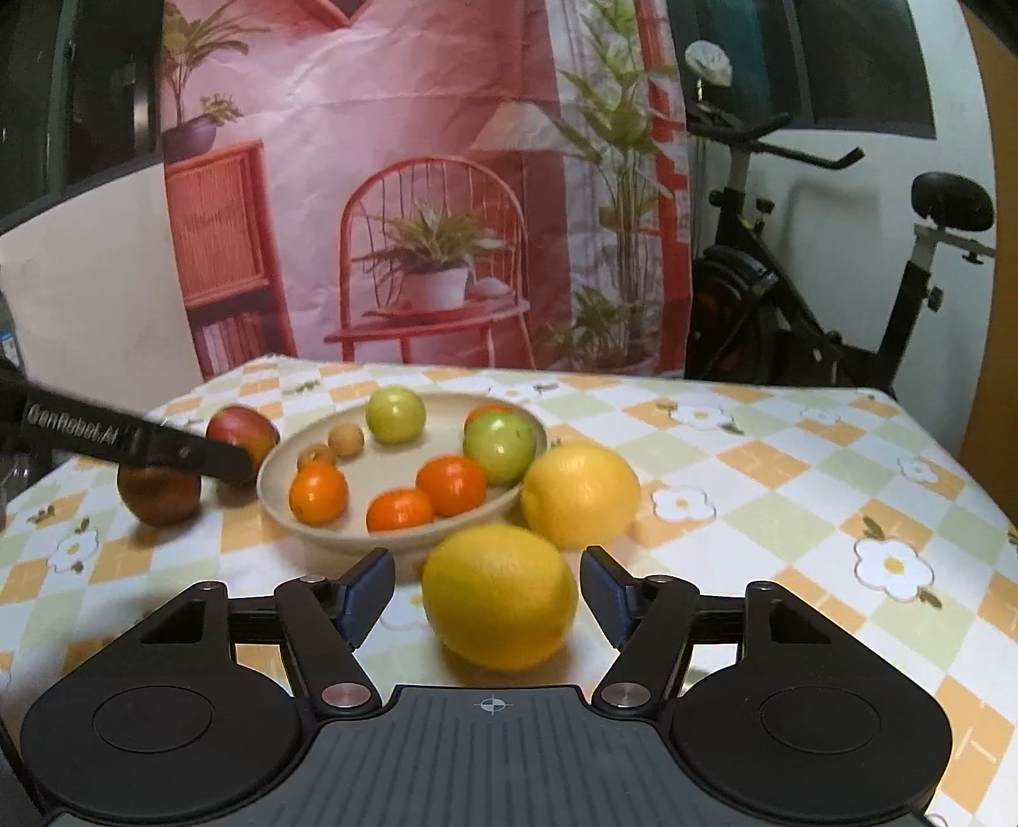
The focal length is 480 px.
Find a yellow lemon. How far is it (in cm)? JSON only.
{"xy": [500, 595], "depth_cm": 15.9}
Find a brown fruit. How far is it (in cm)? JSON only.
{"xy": [157, 495], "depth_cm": 26.9}
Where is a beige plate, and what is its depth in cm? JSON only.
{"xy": [380, 469], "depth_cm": 33.9}
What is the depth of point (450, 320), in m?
1.018
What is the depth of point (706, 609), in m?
0.088
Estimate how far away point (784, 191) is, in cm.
112.2
